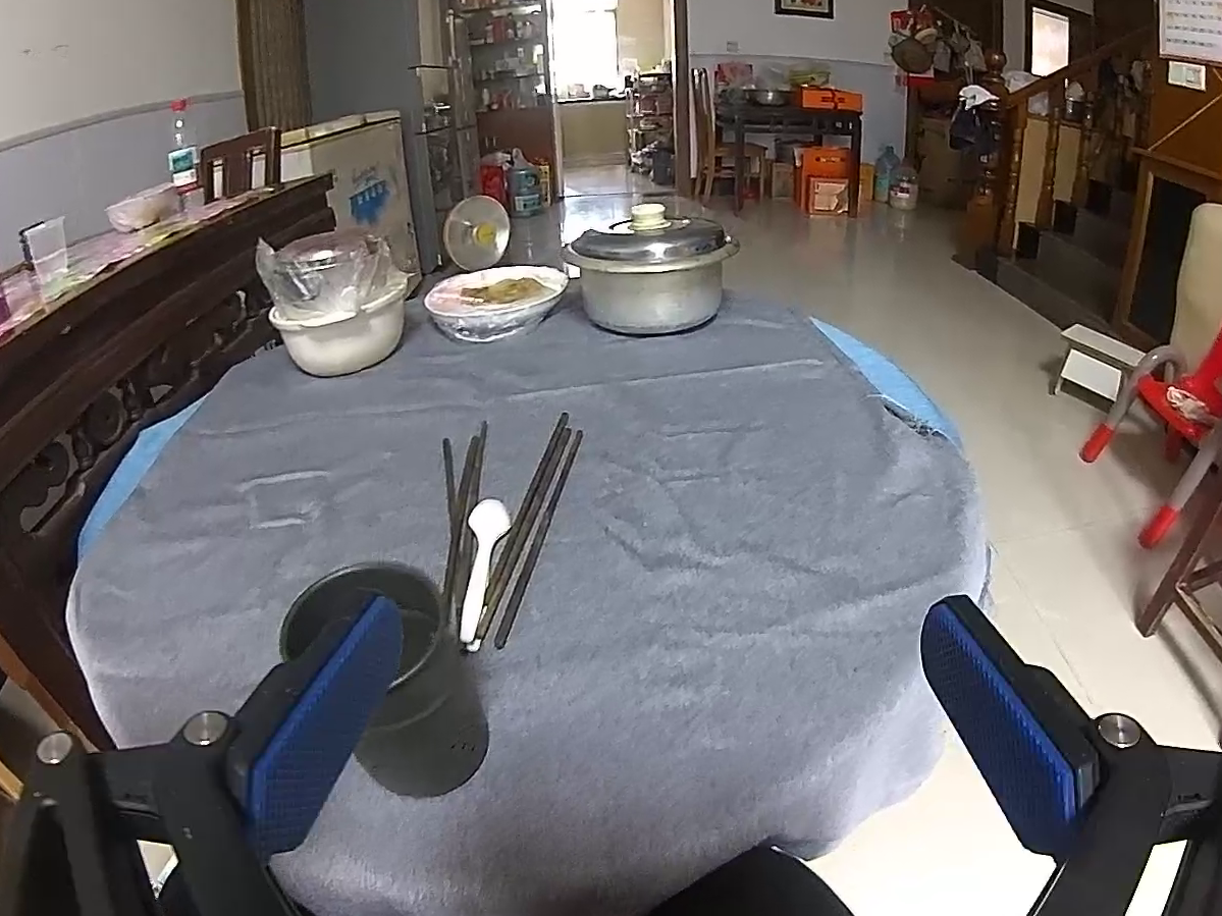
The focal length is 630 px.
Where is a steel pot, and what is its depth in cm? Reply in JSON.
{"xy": [648, 275], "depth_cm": 70.4}
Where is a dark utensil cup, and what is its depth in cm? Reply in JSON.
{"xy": [422, 744], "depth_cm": 24.2}
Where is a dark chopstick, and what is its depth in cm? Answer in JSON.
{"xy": [541, 532], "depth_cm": 44.7}
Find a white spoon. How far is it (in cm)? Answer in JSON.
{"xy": [490, 519], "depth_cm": 44.5}
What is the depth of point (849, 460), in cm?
51.7
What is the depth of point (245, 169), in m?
1.33
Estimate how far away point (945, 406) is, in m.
1.79
